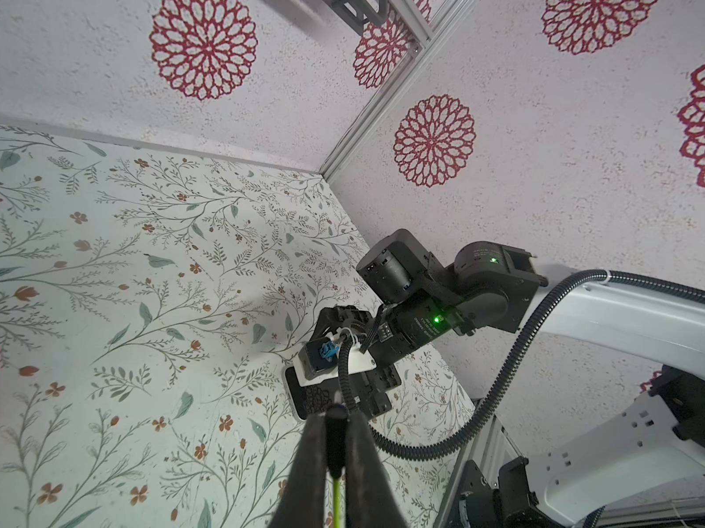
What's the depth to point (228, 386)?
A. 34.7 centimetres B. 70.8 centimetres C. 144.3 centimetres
A. 34.7 centimetres
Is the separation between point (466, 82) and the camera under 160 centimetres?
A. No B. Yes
B. Yes
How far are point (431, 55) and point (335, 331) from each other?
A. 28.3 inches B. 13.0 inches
A. 28.3 inches
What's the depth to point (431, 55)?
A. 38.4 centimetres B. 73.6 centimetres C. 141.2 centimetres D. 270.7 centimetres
B. 73.6 centimetres
